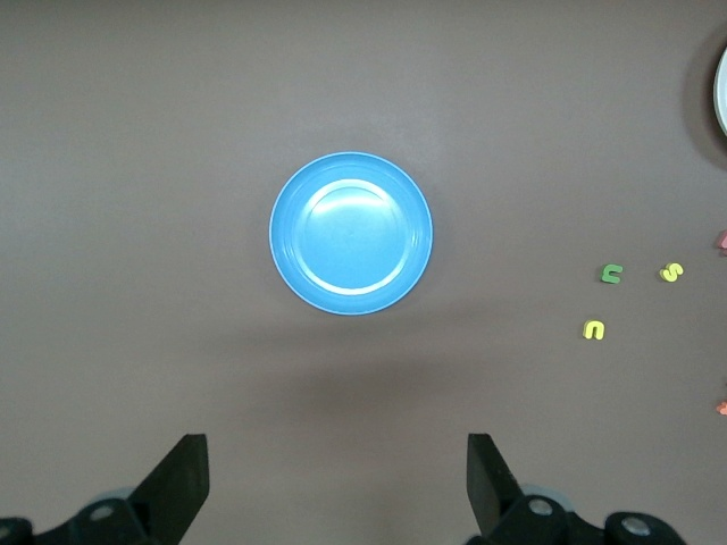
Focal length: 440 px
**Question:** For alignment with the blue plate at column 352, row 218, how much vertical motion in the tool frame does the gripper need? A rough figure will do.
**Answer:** 101 millimetres up

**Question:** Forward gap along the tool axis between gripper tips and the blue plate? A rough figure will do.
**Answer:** 394 millimetres

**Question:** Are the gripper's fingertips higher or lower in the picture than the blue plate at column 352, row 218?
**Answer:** lower

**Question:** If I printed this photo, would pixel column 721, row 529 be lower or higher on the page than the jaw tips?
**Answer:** lower

